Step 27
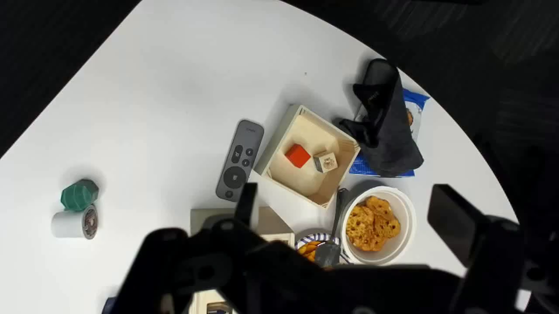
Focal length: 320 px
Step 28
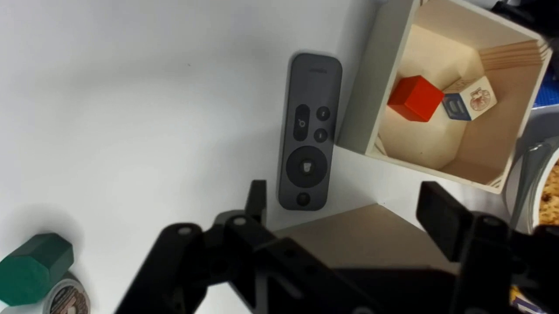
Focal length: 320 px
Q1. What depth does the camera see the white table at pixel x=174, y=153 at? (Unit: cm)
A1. Looks like 27.5 cm.

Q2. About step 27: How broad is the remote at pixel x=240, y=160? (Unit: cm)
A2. It's about 4.5 cm across.

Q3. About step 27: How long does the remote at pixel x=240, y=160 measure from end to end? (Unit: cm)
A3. around 14.1 cm

